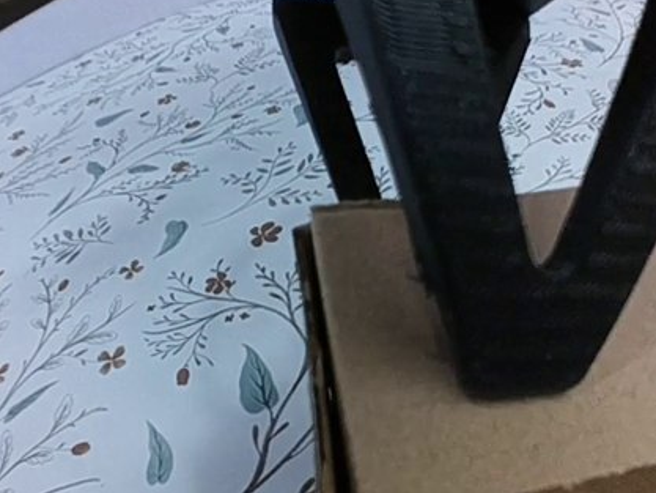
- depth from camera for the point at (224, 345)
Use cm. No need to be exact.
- Roughly 21 centimetres.
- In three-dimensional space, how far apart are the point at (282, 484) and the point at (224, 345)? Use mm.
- Roughly 65 millimetres.
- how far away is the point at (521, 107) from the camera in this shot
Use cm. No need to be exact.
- Roughly 32 centimetres.
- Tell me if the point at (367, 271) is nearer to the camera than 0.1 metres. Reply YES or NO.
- YES.
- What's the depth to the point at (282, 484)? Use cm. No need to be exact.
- Roughly 16 centimetres.
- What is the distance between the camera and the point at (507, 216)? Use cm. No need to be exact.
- Roughly 5 centimetres.
